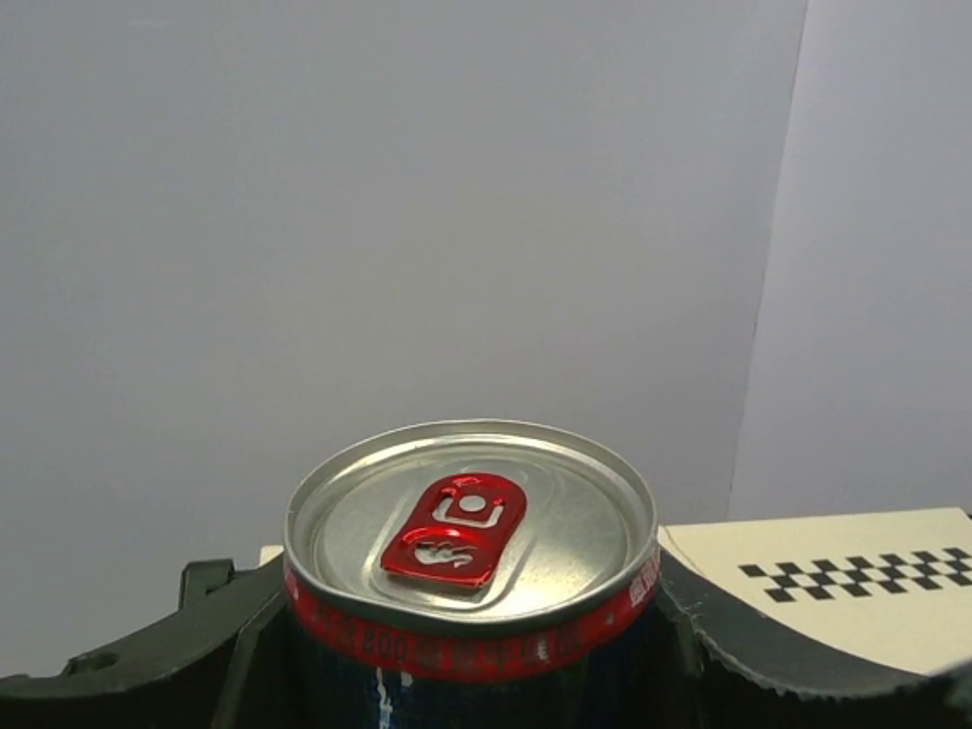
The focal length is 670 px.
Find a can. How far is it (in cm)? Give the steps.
Position in the image: (470, 565)
Opposite edges: (294, 621), (645, 621)
Size in the image = 645 − 294 = 351 px
Actual size ≈ 4.6 cm
Depth = focal length × actual size ÷ size in the image = 670 × 4.6 ÷ 351 = 8.8 cm
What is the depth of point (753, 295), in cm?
67.2
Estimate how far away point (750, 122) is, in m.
0.612
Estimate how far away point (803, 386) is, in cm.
65.0
